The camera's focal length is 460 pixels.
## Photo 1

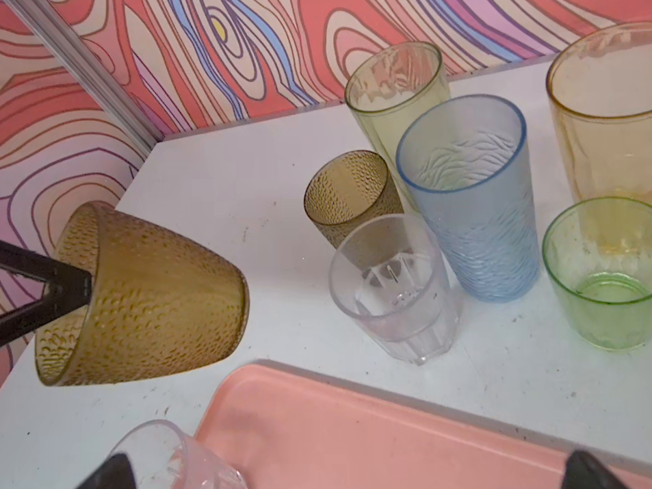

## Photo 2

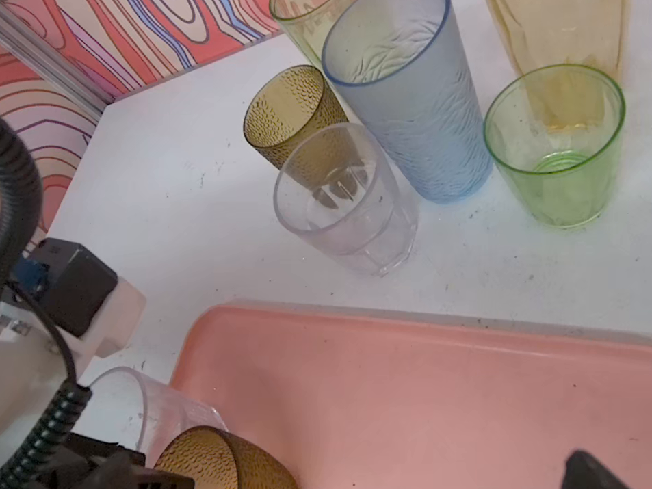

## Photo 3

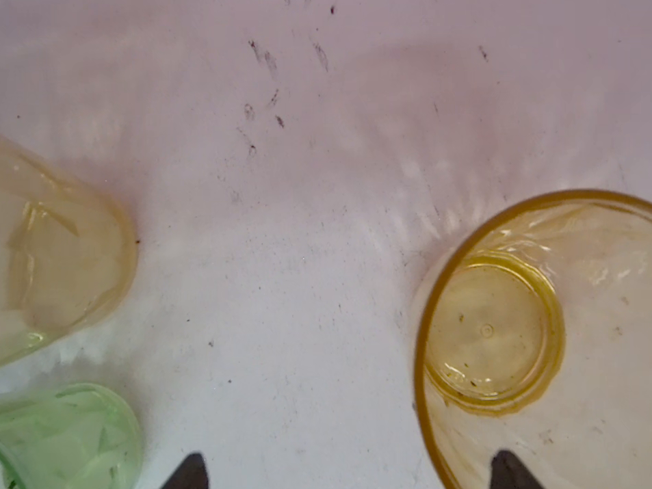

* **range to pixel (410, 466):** 19.7cm
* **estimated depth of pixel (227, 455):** 20.1cm
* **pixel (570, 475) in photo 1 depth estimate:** 9.2cm
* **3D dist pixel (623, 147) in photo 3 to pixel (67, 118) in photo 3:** 25.0cm
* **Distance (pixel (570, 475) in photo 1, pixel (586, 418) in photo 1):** 24.5cm
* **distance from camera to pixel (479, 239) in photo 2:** 33.0cm
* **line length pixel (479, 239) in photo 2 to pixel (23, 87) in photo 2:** 75.1cm
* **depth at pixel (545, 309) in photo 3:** 19.5cm
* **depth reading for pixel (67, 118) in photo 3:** 21.1cm
